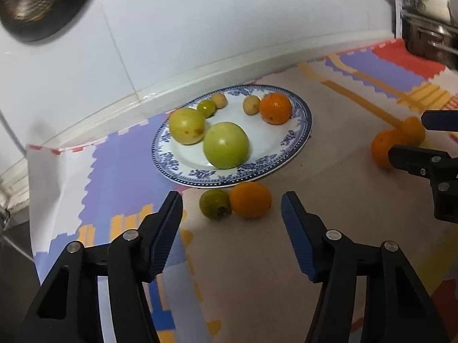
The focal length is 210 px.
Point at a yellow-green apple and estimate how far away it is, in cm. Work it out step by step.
Pixel: (186, 125)
Opposite edges: (187, 107), (187, 145)
Apparent size = 145 - 107 = 38 px
Actual size ≈ 4.9 cm
Distance from the camera = focal length × actual size / apparent size = 210 × 4.9 / 38 = 27.1 cm
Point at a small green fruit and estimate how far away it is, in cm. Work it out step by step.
Pixel: (214, 204)
Opposite edges: (211, 189), (218, 220)
Apparent size = √((218 - 211)² + (220 - 189)²) = 32 px
Actual size ≈ 2.8 cm
Distance from the camera = focal length × actual size / apparent size = 210 × 2.8 / 32 = 18.4 cm
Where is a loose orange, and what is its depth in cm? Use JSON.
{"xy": [379, 149], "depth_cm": 16.3}
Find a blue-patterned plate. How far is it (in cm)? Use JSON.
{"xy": [297, 142], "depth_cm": 21.6}
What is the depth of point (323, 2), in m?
0.341
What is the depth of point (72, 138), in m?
0.318
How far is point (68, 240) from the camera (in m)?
0.184
